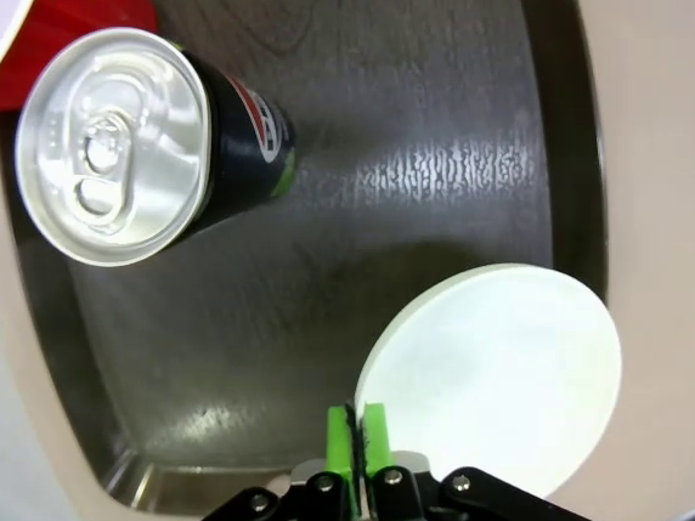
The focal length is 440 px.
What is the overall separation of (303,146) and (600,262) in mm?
171

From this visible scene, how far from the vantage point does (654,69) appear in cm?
20.0

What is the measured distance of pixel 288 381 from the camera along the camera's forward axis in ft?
0.704

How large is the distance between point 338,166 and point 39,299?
16.1cm

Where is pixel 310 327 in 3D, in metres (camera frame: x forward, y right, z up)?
(0.209, -0.018, -0.032)

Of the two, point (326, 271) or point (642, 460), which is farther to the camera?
point (642, 460)

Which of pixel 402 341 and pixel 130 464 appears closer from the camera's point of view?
pixel 402 341

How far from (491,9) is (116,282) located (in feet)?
0.737

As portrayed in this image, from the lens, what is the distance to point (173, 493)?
8.94 inches

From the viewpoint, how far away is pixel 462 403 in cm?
16.8

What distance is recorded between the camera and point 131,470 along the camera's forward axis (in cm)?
22.2

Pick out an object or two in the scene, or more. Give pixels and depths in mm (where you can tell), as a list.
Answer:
- bowl (501, 375): 165 mm
- dark can (125, 143)
- red cup (94, 3)

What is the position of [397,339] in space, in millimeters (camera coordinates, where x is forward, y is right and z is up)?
(152, 18, -28)

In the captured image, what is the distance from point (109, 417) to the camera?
0.701ft

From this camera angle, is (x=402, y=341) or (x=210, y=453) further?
(x=210, y=453)

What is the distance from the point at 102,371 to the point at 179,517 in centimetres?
10.2

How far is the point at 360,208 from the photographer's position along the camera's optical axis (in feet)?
0.640

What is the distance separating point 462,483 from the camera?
8.9 cm
